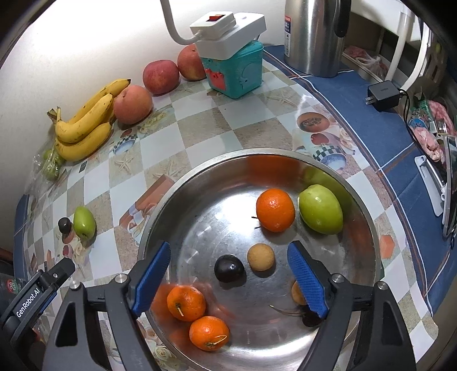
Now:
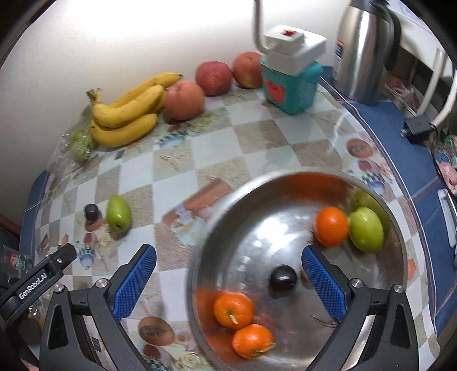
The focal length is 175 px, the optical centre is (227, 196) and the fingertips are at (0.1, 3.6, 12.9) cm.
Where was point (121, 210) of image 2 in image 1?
[85, 219]
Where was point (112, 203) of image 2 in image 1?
[76, 214]
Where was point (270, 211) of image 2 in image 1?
[213, 201]
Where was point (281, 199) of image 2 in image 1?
[222, 187]
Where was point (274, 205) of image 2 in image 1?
[215, 194]
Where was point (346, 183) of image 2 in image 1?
[291, 161]
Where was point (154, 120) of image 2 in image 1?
[108, 129]
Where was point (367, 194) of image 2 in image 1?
[319, 170]
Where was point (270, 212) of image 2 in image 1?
[213, 202]
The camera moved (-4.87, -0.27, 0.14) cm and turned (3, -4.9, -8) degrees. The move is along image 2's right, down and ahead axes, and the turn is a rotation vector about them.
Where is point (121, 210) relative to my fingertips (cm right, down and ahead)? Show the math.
In image 1: (85, 219)
Lens distortion: too large to triangulate
Depth by eye ≈ 19.4 cm
Right of the camera ≈ -13.6 cm
Down from the camera ≈ 1.8 cm
From the fingertips = (right, down, depth) − fingertips = (-13.6, 1.8, 19.4) − (0.1, 3.6, 12.9) = (-13.7, -1.8, 6.5) cm
Between the fingers? no
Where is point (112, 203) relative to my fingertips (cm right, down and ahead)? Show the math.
In image 1: (76, 214)
Lens distortion: too large to triangulate
Depth by eye ≈ 19.6 cm
Right of the camera ≈ -15.3 cm
Down from the camera ≈ 0.9 cm
From the fingertips = (right, down, depth) − fingertips = (-15.3, 0.9, 19.6) − (0.1, 3.6, 12.9) = (-15.4, -2.7, 6.7) cm
Between the fingers? no
